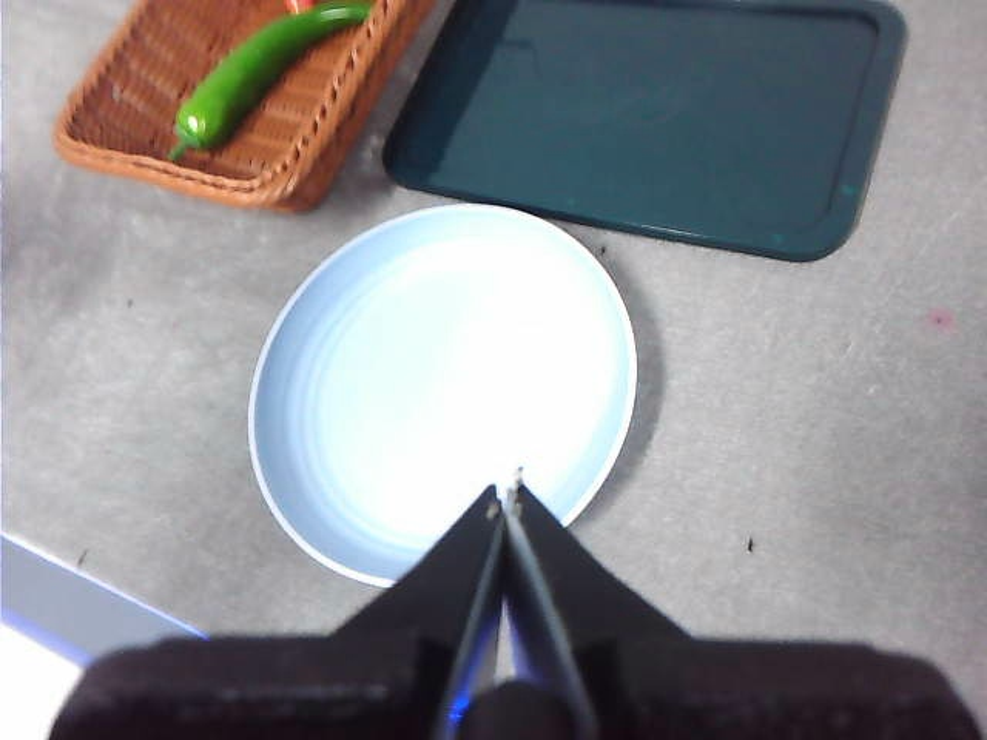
What movement along the gripper's own three axes takes its tips to the wicker basket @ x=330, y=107?
Answer: left by 3.7 inches; up by 2.6 inches; forward by 11.5 inches
What movement along the gripper's own three axes takes its tips to the pepper @ x=207, y=119?
Answer: left by 7.1 inches; up by 2.3 inches; forward by 13.6 inches
Would you say the plate @ x=454, y=353 is left or right of the gripper?
Answer: left
20 inches forward along the gripper axis — would that still leave it short of the plate @ x=454, y=353?
Answer: no
